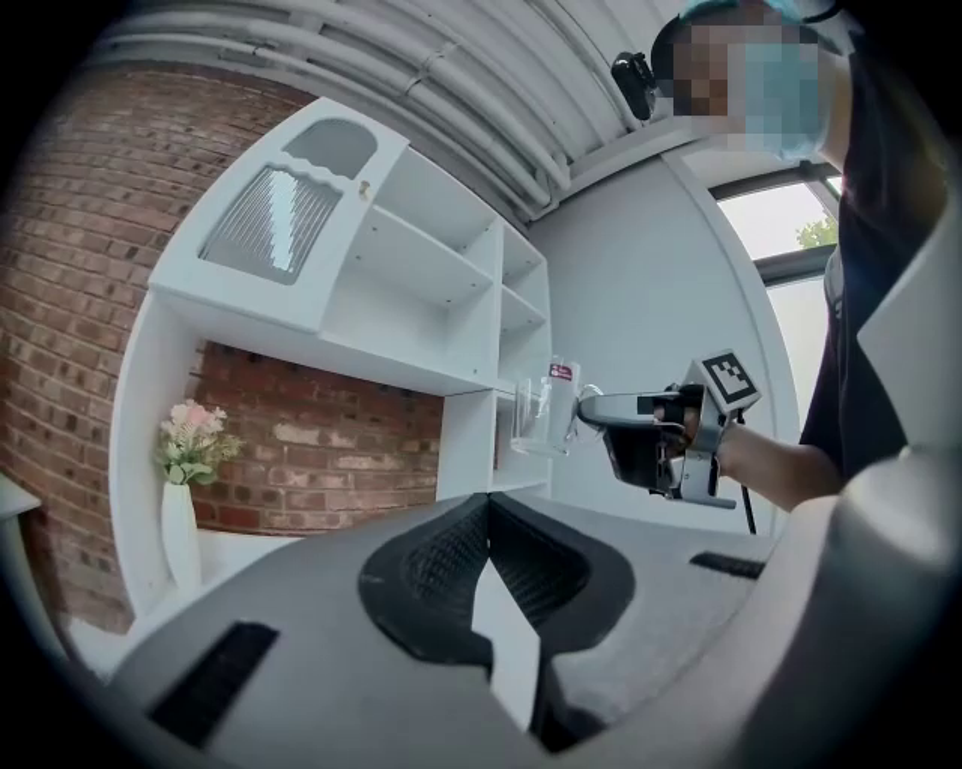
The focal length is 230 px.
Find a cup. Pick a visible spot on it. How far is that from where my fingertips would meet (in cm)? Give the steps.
Where the fingertips would meet: pixel (500, 486), depth: about 11.0 cm
Cup: pixel (546, 428), depth: about 23.4 cm
Forward = object depth - fingertip depth = 23.4 - 11.0 = 12.4 cm
Right of the fingertips: about 5.8 cm
Down from the fingertips: about -0.3 cm
Straight-line distance = sqrt(forward^2 + right^2 + down^2) = sqrt(12.4^2 + 5.8^2 + (-0.3)^2) = 13.7 cm
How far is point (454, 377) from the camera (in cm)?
51.9
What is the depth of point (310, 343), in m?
0.345
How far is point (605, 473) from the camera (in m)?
0.847
